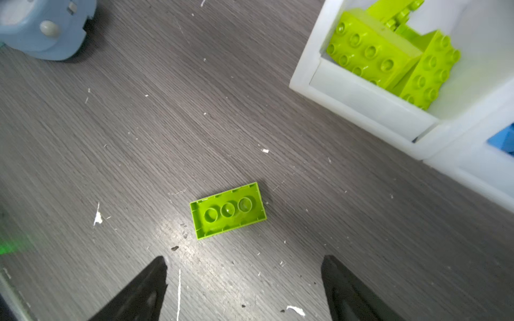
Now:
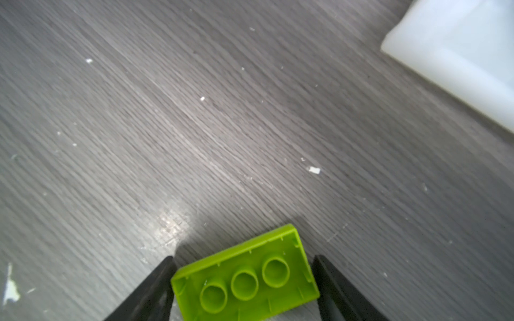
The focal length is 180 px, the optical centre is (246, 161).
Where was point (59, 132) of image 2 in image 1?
[129, 132]
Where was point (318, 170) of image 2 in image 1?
[267, 151]
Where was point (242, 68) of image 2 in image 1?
[226, 97]
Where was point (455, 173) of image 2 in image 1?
[346, 151]
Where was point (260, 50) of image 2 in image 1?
[236, 87]
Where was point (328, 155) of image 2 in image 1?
[273, 142]
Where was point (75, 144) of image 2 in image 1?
[136, 138]
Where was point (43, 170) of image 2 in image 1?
[119, 152]
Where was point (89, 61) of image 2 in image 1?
[146, 95]
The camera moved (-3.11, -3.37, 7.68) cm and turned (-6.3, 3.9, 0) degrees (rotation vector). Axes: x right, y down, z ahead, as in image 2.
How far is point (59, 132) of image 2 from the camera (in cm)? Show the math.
In image 1: (129, 132)
Lens distortion: small
Without the rotation = (129, 132) rotated by (6.3, -3.9, 0) degrees = (107, 109)
Disparity in x = 107 - 59 = 48 px
Pixels from centre = 107 - 246 = -139 px
Depth = (focal length * move right - pixels from centre * move ahead) / disparity = (180 * (-3.11) - (-139) * 7.68) / 48 = (-559.8 - (-1067.52)) / 48 = 507.72 / 48 = 10.6 cm
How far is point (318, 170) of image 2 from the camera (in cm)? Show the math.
In image 1: (267, 151)
Lens distortion: small
Without the rotation = (267, 151) rotated by (6.3, -3.9, 0) degrees = (255, 131)
Disparity in x = 255 - 318 = -63 px
Pixels from centre = 255 - 246 = 9 px
Depth = (focal length * move right - pixels from centre * move ahead) / disparity = (180 * (-3.11) - 9 * 7.68) / (-63) = (-559.8 - 69.12) / (-63) = -628.92 / (-63) = 10.0 cm
